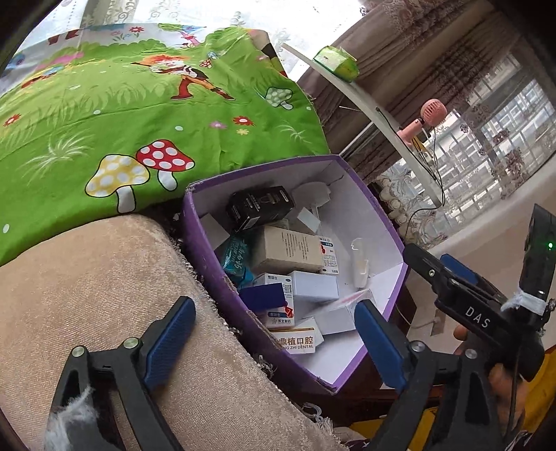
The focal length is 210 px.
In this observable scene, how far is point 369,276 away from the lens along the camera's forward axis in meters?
0.408

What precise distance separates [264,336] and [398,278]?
27.0 centimetres

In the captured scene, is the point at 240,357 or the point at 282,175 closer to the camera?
the point at 240,357

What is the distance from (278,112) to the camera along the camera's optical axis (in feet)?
1.161

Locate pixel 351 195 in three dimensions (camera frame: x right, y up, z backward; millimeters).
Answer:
(148, 86, -386)

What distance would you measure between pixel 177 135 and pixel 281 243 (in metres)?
0.192

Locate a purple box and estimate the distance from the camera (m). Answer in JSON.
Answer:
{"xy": [203, 250], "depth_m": 0.170}

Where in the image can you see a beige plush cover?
(87, 278)

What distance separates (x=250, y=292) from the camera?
0.234 metres

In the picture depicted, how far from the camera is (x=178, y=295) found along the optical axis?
114 millimetres

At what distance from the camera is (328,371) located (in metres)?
0.201

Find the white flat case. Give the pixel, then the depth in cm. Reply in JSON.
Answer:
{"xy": [360, 260], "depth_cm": 41.1}

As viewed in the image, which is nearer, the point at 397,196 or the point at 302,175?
the point at 302,175

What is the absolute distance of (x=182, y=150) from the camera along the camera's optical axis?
0.669 feet

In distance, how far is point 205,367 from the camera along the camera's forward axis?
0.283ft

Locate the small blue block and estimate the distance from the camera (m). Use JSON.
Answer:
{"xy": [262, 295], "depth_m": 0.235}

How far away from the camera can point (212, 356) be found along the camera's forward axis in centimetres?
9.4

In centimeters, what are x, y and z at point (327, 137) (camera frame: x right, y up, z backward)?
(33.6, 64.6, -120.6)

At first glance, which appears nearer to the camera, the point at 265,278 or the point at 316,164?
the point at 265,278

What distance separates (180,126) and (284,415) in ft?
0.964

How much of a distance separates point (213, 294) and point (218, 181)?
0.111 metres

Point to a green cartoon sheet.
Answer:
(104,104)
